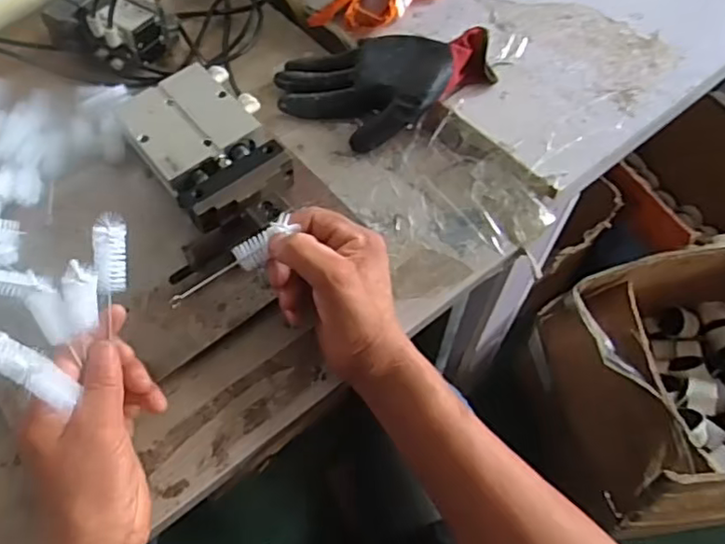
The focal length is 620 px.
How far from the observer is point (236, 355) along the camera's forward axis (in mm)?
481

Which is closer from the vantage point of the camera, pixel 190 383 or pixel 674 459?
pixel 190 383

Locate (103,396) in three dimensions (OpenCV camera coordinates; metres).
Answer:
(-0.160, 0.077, 0.373)

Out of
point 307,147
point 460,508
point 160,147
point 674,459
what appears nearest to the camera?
point 460,508

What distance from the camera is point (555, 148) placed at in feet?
1.857

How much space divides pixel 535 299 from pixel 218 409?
0.770 metres

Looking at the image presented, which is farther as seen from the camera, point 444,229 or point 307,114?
point 307,114

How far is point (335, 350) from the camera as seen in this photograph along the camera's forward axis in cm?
43.2

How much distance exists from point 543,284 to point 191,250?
0.750m

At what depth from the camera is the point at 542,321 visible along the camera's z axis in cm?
106.0

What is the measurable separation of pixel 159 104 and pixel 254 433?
0.307m

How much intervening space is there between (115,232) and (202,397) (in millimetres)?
152

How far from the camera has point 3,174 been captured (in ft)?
1.697

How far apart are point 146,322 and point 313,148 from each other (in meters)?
0.230

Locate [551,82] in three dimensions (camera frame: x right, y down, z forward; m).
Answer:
(0.179, -0.183, 0.606)

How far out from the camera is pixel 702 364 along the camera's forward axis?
1.127m

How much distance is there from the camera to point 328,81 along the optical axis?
0.610m

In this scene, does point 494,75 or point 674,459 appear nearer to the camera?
point 494,75

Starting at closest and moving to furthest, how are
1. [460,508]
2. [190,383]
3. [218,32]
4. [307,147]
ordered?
[460,508] < [190,383] < [307,147] < [218,32]

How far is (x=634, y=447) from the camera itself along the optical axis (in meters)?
0.874

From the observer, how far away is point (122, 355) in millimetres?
400

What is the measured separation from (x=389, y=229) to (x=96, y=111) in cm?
30.1

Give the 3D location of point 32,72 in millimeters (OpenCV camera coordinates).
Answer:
(-393, -237, 679)
